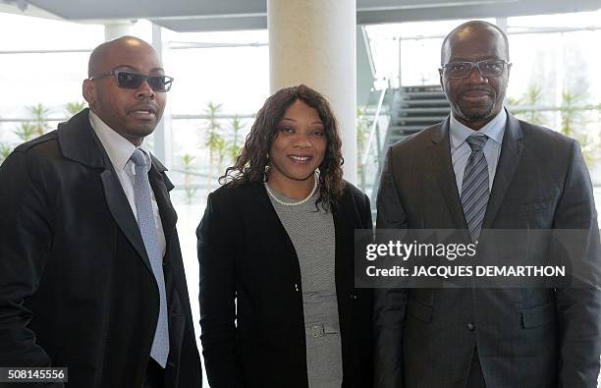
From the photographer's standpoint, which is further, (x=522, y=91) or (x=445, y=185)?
(x=522, y=91)

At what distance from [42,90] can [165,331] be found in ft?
36.6

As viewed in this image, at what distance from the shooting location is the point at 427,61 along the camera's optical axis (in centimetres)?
1155

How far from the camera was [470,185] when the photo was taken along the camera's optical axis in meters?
2.26

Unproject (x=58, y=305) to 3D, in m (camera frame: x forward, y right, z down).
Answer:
(1.93, -0.71, 0.33)

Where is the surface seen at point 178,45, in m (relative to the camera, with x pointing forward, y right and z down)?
(12.36, -2.29, -2.78)

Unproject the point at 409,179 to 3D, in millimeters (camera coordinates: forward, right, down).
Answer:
(2332, 387, -52)

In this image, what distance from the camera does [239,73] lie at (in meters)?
12.3

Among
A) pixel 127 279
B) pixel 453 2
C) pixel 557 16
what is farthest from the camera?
pixel 557 16

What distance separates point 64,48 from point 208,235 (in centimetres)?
1096

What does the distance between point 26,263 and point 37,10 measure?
29.6 feet

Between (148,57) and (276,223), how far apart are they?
28.1 inches

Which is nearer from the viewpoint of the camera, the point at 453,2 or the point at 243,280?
the point at 243,280

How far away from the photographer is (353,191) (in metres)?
2.54

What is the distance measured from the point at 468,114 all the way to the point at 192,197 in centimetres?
1213

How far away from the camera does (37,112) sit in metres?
12.4

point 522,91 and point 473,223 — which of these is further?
point 522,91

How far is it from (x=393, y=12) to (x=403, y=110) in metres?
1.85

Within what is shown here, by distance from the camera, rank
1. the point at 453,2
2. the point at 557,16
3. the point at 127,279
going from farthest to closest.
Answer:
the point at 557,16 > the point at 453,2 > the point at 127,279

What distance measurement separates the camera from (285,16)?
4941 millimetres

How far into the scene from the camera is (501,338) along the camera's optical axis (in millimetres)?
2186

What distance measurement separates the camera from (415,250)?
2.31 metres

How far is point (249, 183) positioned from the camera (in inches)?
96.2
